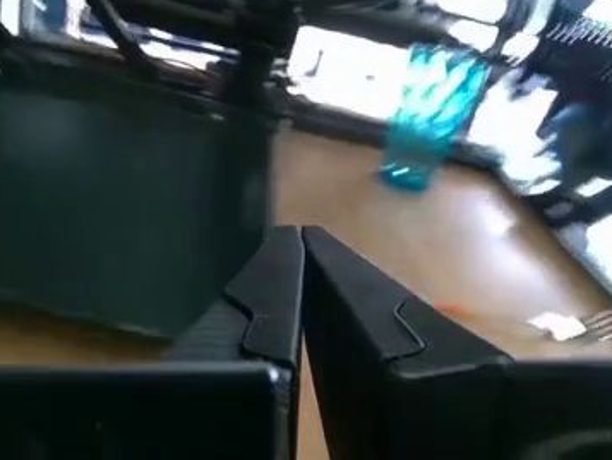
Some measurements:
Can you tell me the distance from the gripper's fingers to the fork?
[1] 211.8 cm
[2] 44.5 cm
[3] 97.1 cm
2
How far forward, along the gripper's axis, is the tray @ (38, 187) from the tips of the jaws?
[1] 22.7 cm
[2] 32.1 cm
2
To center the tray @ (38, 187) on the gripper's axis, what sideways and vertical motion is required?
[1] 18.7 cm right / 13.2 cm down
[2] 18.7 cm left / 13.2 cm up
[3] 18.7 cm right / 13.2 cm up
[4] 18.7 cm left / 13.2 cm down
4
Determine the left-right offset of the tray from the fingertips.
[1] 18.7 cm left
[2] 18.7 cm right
1
